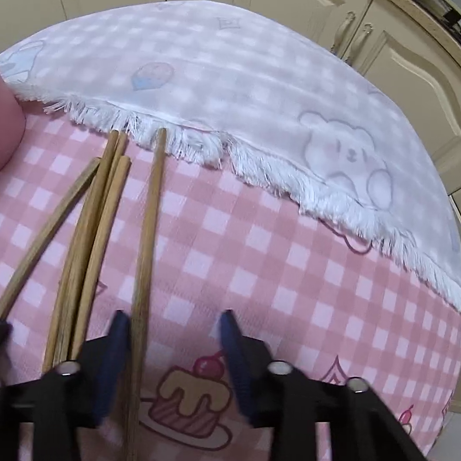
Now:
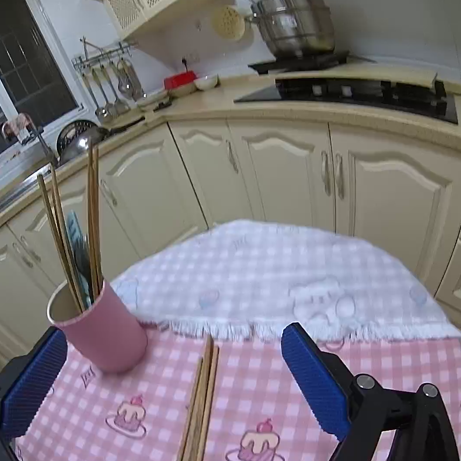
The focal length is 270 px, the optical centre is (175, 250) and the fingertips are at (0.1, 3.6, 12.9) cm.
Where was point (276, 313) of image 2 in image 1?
[274, 140]
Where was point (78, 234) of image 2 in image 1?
out of view
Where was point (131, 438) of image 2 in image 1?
out of view
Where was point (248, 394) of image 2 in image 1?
[191, 287]
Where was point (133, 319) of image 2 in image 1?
[5, 89]
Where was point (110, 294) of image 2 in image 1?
out of view
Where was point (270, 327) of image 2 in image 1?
[260, 159]
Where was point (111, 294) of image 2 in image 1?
out of view
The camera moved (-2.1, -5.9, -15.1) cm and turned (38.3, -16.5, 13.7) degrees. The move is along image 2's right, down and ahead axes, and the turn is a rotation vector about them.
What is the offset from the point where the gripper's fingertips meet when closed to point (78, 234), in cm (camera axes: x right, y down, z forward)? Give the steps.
Same point in image 1: out of view, so can't triangulate
Estimated depth ≈ 29.5 cm
Right of the camera ≈ -11.2 cm
Down from the camera ≈ -1.9 cm
From the fingertips = (right, down, depth) - fingertips = (-11.2, -1.9, 29.5) - (0.1, 3.6, 12.9) = (-11.3, -5.5, 16.6) cm
Would the fingertips close on that exact spot? no
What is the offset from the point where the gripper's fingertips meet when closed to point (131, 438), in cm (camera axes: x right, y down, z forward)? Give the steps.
Same point in image 1: out of view, so can't triangulate
Estimated depth ≈ 23.5 cm
Right of the camera ≈ -4.7 cm
Down from the camera ≈ 20.1 cm
From the fingertips = (right, down, depth) - fingertips = (-4.7, 20.1, 23.5) - (0.1, 3.6, 12.9) = (-4.8, 16.5, 10.6) cm
Would the fingertips close on that exact spot? no
